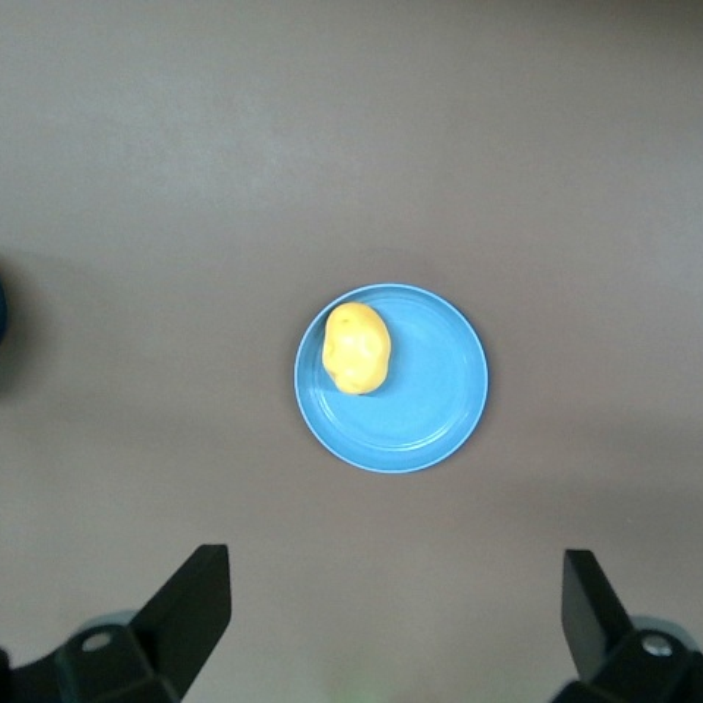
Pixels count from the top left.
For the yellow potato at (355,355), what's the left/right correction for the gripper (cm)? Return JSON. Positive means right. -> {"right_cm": -6.7}
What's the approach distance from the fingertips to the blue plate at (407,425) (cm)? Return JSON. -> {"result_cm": 44.4}
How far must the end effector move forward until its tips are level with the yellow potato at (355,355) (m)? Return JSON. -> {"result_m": 0.393}
